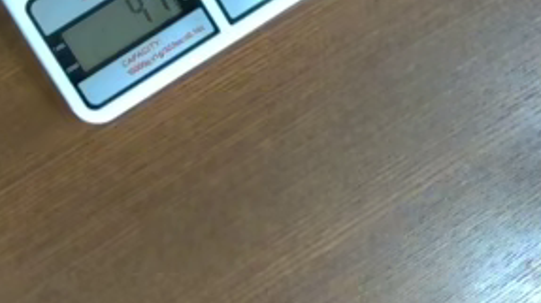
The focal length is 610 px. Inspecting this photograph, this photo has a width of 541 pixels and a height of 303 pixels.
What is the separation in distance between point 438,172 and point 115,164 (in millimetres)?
154

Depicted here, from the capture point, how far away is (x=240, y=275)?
0.289 m

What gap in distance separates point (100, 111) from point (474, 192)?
18.3 centimetres

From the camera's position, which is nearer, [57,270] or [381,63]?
[57,270]

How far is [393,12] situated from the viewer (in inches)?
12.23

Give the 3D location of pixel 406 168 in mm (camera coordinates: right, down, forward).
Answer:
(62, 8, 310)

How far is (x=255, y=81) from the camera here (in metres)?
0.293

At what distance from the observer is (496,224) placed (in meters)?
0.321

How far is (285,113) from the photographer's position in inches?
11.66

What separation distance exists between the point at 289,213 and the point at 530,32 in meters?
0.150

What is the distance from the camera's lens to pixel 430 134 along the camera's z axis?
0.314 meters

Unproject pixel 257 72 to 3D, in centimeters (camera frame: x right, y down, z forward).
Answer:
(-0.7, -3.8, 29.3)

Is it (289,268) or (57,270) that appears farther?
(289,268)

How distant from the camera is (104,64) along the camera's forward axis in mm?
259

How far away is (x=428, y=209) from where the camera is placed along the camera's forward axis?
0.312 m

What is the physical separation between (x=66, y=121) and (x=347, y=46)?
5.45 inches

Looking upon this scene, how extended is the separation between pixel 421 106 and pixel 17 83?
7.56 inches

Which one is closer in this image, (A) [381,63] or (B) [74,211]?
(B) [74,211]

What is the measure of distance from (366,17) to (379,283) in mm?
127

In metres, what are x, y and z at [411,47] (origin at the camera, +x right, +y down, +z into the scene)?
(0.066, -0.050, 0.313)

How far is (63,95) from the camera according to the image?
255 millimetres
